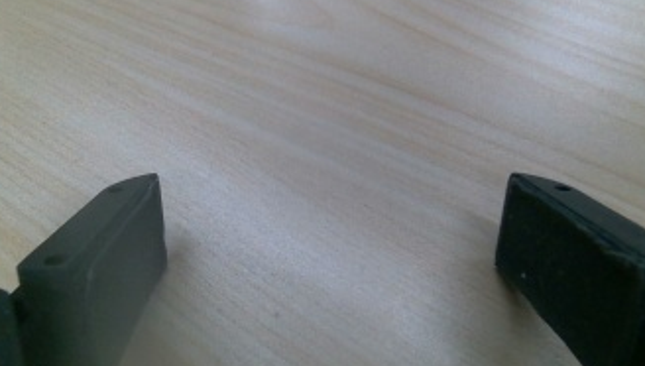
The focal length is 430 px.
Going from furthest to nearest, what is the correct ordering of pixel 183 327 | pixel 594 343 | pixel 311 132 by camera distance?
1. pixel 311 132
2. pixel 183 327
3. pixel 594 343

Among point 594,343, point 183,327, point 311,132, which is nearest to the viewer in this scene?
point 594,343

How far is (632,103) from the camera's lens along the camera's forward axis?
13.0 centimetres

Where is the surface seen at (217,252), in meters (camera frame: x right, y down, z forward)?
(-0.026, 0.017, 0.104)

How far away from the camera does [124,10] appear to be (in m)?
0.139

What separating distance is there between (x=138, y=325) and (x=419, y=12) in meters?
0.127

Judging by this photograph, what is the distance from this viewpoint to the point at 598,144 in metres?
0.123

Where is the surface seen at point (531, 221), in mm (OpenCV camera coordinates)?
(39, 7, 83)

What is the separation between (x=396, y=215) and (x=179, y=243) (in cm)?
5.5

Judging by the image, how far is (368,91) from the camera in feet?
0.422

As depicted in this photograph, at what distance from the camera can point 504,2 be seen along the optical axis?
148 millimetres

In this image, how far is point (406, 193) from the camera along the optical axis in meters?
0.114

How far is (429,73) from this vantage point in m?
0.132

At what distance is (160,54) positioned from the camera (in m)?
0.131

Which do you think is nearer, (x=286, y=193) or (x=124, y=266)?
(x=124, y=266)

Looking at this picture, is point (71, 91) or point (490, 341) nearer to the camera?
point (490, 341)

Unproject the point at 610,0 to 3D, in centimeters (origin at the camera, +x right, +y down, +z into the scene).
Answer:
(9.7, -6.2, 15.0)

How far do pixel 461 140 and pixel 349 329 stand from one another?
6.1 cm

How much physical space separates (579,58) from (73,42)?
16.1cm

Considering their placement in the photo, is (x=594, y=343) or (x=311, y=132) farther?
(x=311, y=132)

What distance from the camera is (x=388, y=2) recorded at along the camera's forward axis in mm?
146

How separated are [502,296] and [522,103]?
5.8cm

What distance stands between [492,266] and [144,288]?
0.263 feet
